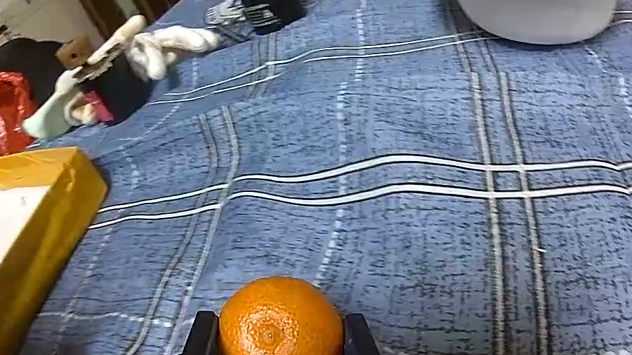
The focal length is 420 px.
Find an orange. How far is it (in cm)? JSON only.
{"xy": [280, 330], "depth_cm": 10.5}
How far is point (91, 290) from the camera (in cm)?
22.4
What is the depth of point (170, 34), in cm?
36.3
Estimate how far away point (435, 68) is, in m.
0.24
